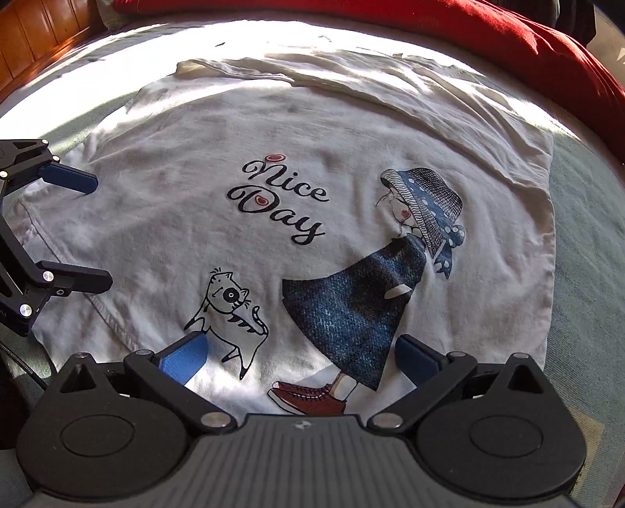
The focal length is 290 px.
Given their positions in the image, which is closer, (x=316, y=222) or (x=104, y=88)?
(x=316, y=222)

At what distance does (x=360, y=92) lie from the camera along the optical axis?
232 mm

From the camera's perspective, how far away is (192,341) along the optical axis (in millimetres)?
123

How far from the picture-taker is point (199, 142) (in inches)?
8.33

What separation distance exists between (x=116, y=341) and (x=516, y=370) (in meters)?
0.19

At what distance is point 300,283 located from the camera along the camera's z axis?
158 mm

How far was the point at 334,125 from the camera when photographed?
0.708ft

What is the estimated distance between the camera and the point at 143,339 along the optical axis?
142 millimetres

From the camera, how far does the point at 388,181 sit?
18.7 centimetres

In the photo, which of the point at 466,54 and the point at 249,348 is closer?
the point at 249,348

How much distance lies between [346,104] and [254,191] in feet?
0.44

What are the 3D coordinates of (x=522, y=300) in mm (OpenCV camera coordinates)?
(146, 21, 152)

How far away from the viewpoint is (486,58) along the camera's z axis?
0.36m

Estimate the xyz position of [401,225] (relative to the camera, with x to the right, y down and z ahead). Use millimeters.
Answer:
(62, -27, 172)

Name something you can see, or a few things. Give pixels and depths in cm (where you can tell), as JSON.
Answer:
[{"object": "blue dress", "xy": [351, 305], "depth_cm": 15.5}, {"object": "wooden board", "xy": [39, 39]}, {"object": "creased band", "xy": [390, 90]}, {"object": "small cat", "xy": [226, 305], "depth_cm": 15.2}]

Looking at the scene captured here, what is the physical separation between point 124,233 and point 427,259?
199 mm

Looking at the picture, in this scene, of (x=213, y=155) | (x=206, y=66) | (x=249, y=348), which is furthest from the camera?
(x=206, y=66)
